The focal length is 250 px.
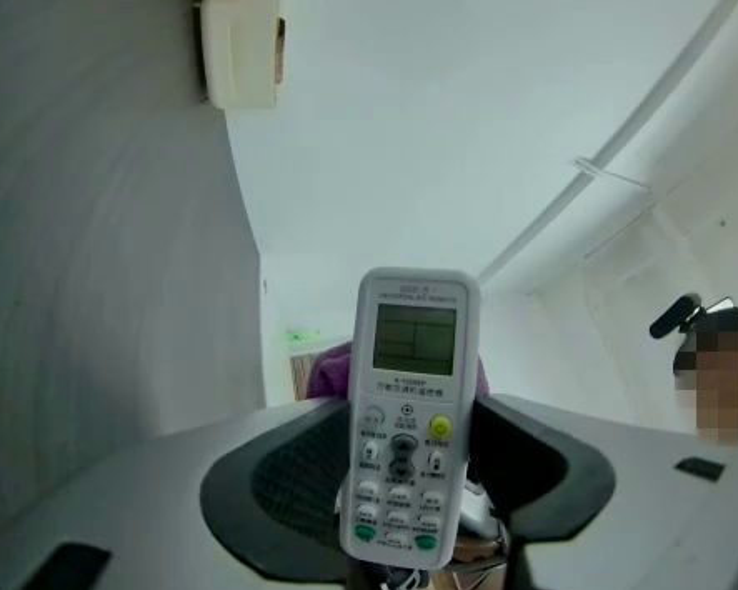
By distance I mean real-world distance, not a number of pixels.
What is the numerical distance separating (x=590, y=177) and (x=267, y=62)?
131.3 centimetres

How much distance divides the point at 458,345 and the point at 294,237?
2.975 feet

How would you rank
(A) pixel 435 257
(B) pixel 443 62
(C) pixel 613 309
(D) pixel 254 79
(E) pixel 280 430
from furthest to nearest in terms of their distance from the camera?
(C) pixel 613 309, (A) pixel 435 257, (B) pixel 443 62, (D) pixel 254 79, (E) pixel 280 430

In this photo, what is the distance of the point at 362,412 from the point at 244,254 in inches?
28.81

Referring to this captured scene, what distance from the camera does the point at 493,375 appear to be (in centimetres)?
185.5

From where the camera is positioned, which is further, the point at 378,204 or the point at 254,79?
the point at 378,204

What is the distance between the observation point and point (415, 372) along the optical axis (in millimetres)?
105

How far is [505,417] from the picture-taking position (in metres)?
0.080

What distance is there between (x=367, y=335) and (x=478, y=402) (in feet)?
0.183

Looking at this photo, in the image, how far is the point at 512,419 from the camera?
0.254 ft

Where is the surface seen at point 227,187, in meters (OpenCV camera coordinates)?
(-0.347, -0.251, 0.544)

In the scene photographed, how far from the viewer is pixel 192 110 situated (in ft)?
1.004

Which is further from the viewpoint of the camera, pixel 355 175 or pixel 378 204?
pixel 378 204

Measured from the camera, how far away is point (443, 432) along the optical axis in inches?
3.91

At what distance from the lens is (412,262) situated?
1296mm

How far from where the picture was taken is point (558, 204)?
1.012 meters

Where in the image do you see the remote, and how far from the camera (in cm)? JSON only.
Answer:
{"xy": [405, 419], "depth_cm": 10.4}

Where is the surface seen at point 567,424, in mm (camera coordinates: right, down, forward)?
(64, 45, 64)
